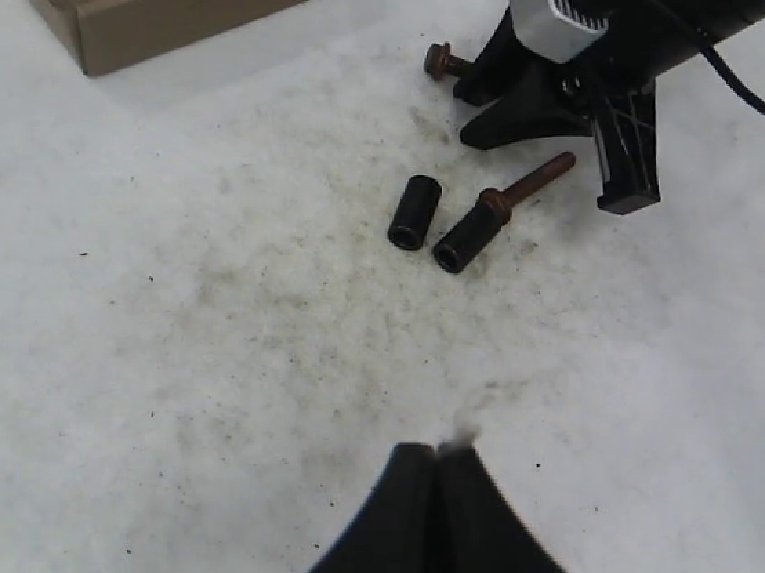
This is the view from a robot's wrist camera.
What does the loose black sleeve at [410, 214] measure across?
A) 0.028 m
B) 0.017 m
B
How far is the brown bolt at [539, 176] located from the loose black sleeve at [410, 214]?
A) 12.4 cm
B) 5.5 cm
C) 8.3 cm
C
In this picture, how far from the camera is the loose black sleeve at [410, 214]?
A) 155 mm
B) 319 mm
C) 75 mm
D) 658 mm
B
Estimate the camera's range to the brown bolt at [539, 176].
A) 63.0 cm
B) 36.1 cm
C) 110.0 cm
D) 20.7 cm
B
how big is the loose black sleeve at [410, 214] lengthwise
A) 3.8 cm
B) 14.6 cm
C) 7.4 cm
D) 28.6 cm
A
